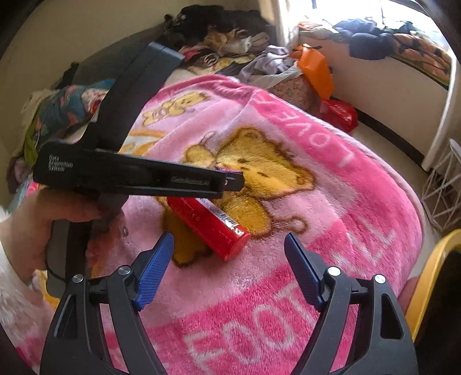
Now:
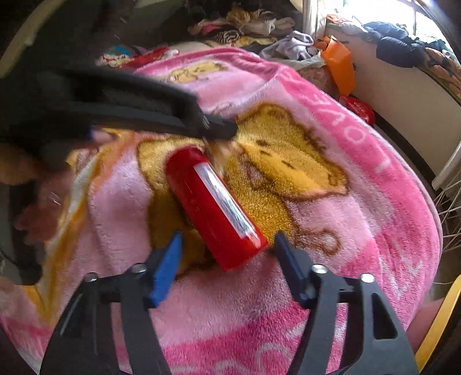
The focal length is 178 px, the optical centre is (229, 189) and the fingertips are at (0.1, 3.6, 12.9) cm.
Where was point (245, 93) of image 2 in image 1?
[226, 120]
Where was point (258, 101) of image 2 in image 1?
[236, 127]
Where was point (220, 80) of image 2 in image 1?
[205, 110]
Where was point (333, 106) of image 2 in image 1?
[301, 119]
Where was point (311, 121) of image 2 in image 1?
[280, 136]
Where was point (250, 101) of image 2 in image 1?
[230, 128]
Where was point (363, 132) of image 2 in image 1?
[327, 135]
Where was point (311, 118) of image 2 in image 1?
[280, 134]
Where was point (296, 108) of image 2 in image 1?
[268, 127]
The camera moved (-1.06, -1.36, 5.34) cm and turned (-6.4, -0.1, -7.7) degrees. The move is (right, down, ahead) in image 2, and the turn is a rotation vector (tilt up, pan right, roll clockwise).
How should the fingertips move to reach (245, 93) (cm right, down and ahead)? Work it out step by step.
Same point in image 1: (226, 120)
Lens distortion: too large to triangulate
Depth ≈ 23.9 cm
Right of the camera ≈ 2.3 cm
Down from the camera ≈ -14.6 cm
From the fingertips = (right, down, depth) - fingertips = (2.3, -14.6, 23.9) - (0.1, 3.6, 12.9) = (2.2, -18.2, 11.0) cm
Is that point where the fingertips would close? no
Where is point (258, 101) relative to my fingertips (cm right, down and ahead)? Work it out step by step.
Same point in image 1: (236, 127)
Lens distortion: too large to triangulate
Depth ≈ 21.2 cm
Right of the camera ≈ 3.8 cm
Down from the camera ≈ -11.7 cm
From the fingertips = (right, down, depth) - fingertips = (3.8, -11.7, 21.2) - (0.1, 3.6, 12.9) = (3.7, -15.3, 8.3) cm
Is that point where the fingertips would close? no
